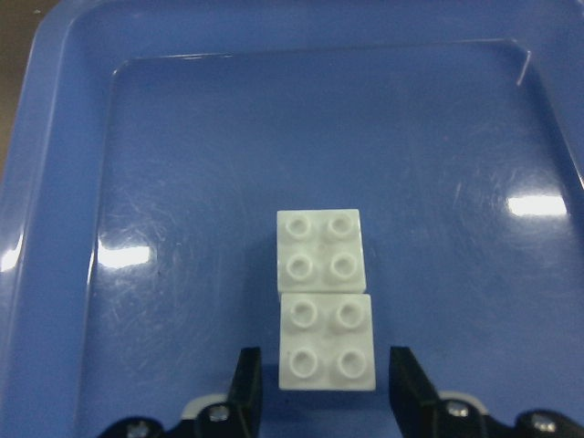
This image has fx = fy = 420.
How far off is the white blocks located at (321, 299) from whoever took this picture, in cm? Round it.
15 cm

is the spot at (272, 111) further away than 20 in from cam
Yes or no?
no

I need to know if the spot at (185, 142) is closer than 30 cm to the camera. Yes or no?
yes

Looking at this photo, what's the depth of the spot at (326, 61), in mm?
221 mm

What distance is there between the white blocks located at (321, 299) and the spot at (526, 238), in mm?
97 mm

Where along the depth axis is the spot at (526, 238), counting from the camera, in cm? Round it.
18 cm

